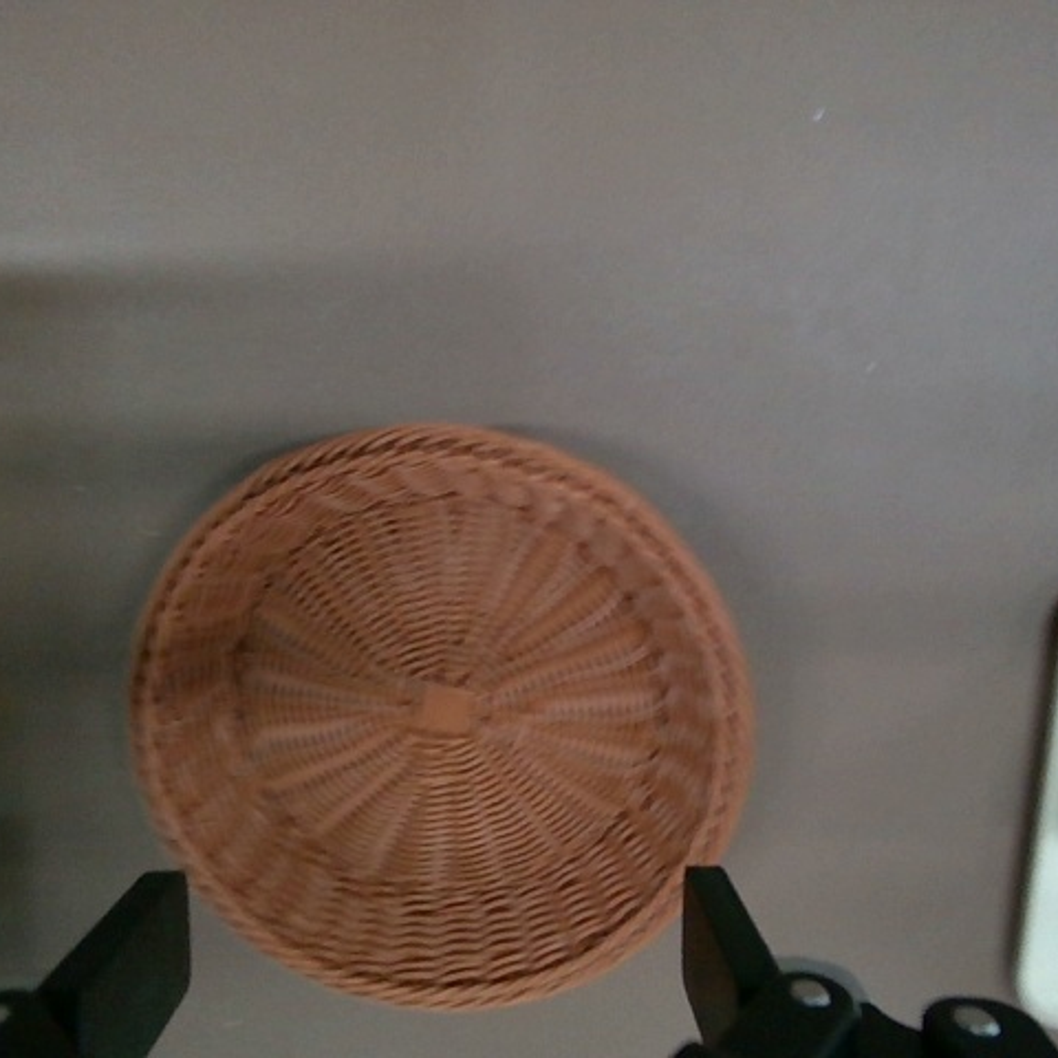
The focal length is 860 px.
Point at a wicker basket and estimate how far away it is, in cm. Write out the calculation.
Location: (444, 715)
Opposite edges: (133, 717), (750, 717)
Apparent span = 750 - 133 = 617 px
Physical span ≈ 28.8 cm
Distance from the camera = focal length × physical span / apparent span = 860 × 28.8 / 617 = 40.1 cm
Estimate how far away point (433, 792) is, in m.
0.45
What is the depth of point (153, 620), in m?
0.39
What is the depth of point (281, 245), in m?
0.41
